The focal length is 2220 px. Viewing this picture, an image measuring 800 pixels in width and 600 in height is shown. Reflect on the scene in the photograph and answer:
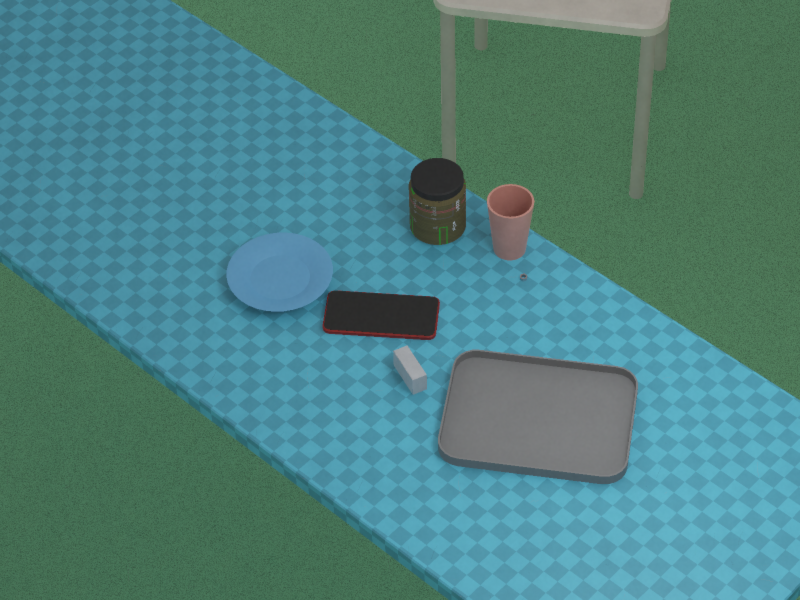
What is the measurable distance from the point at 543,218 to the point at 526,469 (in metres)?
1.593

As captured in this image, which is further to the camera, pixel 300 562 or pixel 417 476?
pixel 300 562

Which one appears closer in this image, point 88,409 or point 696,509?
point 696,509

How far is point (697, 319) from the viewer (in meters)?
4.219

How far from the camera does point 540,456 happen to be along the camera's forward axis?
2884 millimetres

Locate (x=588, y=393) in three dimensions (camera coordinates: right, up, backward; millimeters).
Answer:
(250, -124, -2951)

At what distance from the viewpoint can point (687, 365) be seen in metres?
2.983

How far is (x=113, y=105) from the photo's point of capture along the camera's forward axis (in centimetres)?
334.4

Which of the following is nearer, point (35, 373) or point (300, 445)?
point (300, 445)

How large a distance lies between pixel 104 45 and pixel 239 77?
22.6cm

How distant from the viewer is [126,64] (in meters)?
3.403

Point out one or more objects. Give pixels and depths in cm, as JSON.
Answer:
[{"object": "block", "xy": [410, 370], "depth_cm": 294.7}, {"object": "plate", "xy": [279, 272], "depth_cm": 310.6}]

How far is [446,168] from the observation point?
3.093 meters

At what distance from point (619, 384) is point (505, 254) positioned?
271 millimetres

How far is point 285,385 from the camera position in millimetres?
2977

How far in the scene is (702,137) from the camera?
4.542 meters

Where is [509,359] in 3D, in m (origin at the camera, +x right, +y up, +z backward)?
(0.147, -0.080, -2.989)

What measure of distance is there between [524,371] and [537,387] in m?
0.032
